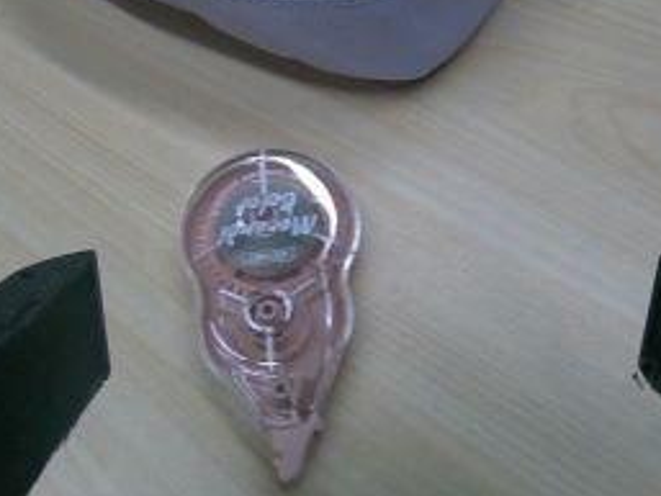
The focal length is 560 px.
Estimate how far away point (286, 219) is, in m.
0.160
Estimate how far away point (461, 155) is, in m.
0.181
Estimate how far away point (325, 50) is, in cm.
17.7
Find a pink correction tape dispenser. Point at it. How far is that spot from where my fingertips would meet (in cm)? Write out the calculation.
Where the fingertips would meet: pixel (367, 263), depth ≈ 11.2 cm
Pink correction tape dispenser: pixel (273, 224), depth ≈ 16.0 cm
Forward = object depth - fingertip depth = 16.0 - 11.2 = 4.8 cm
Right of the fingertips ≈ -2.3 cm
Down from the fingertips ≈ -0.8 cm
Straight-line distance = sqrt(forward^2 + right^2 + down^2) = sqrt(4.8^2 + (-2.3)^2 + (-0.8)^2) = 5.4 cm
